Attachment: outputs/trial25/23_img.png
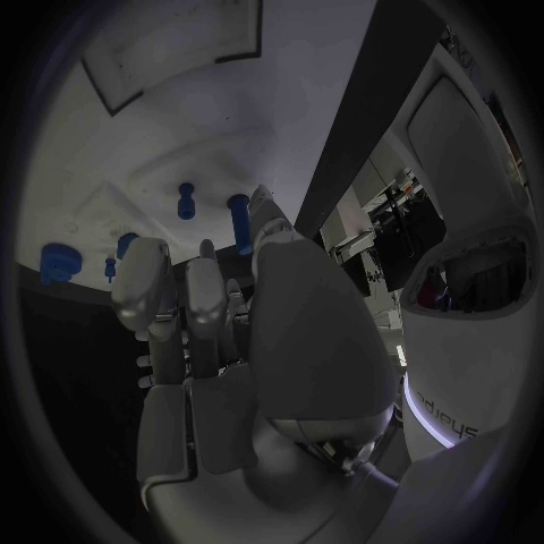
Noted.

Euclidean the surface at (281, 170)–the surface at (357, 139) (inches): 3
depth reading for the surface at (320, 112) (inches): 3
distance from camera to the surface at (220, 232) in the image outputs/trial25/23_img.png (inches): 7
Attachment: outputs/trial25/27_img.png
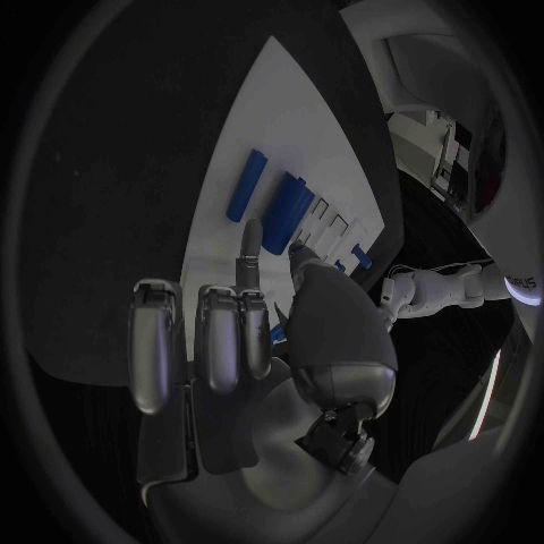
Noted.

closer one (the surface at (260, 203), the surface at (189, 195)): surface at (189, 195)
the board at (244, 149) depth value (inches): 4
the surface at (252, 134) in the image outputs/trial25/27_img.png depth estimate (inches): 4
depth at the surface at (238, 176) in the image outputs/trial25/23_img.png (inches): 5
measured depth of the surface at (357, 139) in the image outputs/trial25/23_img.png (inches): 5
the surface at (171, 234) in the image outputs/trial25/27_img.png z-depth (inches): 5
